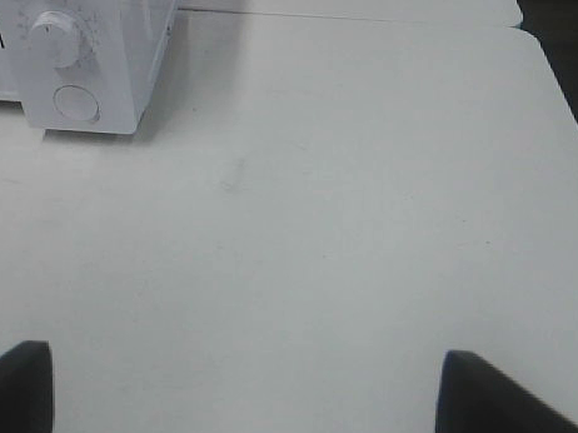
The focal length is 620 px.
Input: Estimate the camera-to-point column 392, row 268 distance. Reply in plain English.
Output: In camera coordinates, point column 392, row 268 has a depth of 0.455 metres.
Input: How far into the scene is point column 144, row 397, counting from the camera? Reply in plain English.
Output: From the lens, point column 144, row 397 is about 0.373 metres away.
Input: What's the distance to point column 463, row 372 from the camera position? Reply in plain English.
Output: Seen from the camera, point column 463, row 372 lies at a depth of 0.112 metres.
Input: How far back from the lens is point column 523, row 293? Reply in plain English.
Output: The range from the camera to point column 523, row 293 is 0.449 metres.
